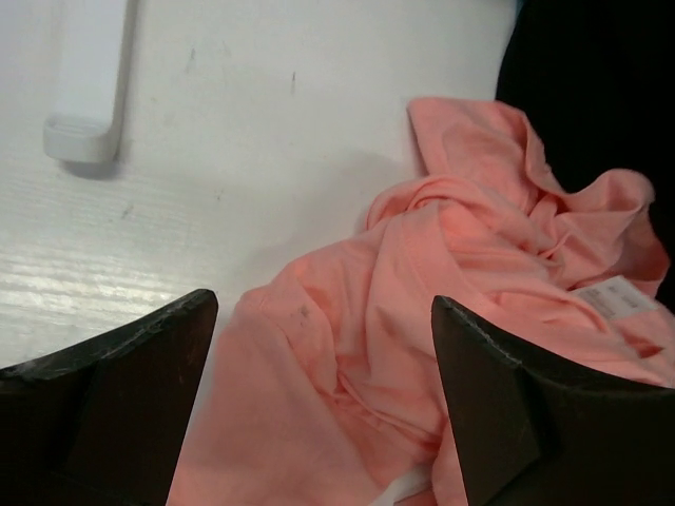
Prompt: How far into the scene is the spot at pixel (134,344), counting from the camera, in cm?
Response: About 9.5 centimeters.

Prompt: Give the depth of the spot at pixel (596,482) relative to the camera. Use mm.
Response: It's 59 millimeters away.

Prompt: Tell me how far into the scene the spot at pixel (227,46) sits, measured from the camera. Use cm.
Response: The camera is 26.1 centimeters from the spot at pixel (227,46).

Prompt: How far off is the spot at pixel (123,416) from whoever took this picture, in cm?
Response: Maybe 8.8 centimeters.

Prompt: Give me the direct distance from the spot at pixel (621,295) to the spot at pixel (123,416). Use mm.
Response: It comes to 286 millimeters.

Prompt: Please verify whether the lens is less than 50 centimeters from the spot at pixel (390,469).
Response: yes

